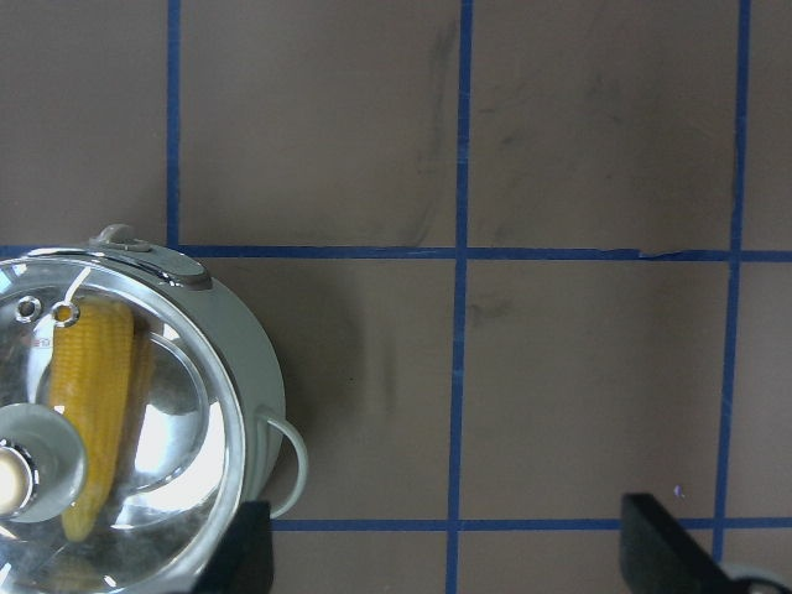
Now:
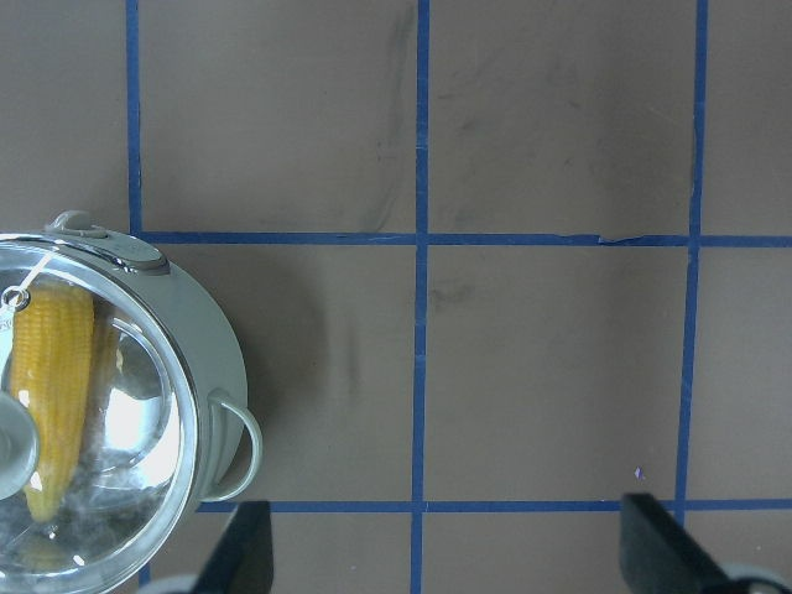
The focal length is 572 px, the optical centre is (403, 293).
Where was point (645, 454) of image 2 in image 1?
[685, 472]
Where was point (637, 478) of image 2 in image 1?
[677, 496]
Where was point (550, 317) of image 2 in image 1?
[589, 333]
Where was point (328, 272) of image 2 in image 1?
[366, 287]
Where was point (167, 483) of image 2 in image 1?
[211, 502]
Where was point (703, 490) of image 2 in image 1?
[742, 508]
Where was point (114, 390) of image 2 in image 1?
[149, 405]
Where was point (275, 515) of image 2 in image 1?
[308, 533]
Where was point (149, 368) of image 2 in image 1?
[186, 383]
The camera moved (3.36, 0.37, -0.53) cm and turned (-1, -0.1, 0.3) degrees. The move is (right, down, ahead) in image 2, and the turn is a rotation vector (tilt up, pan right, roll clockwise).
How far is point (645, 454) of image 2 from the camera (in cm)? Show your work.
In image 1: (685, 472)
Lens distortion: small
With the camera's turn undone = (685, 472) rotated by (1, 0.1, -0.3) degrees = (686, 460)
Disparity in x = 686 - 645 = 41 px
Pixels from centre = 686 - 403 = 283 px
Depth = (focal length * move right - pixels from centre * move ahead) / disparity = (572 * 3.36 - 283 * (-0.53)) / 41 = (1921.92 - (-149.99)) / 41 = 2071.91 / 41 = 50.5 cm
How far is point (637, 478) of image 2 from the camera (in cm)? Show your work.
In image 1: (677, 496)
Lens distortion: small
With the camera's turn undone = (677, 496) rotated by (1, 0.1, -0.3) degrees = (678, 484)
Disparity in x = 678 - 637 = 41 px
Pixels from centre = 678 - 403 = 275 px
Depth = (focal length * move right - pixels from centre * move ahead) / disparity = (572 * 3.36 - 275 * (-0.53)) / 41 = (1921.92 - (-145.75)) / 41 = 2067.67 / 41 = 50.4 cm
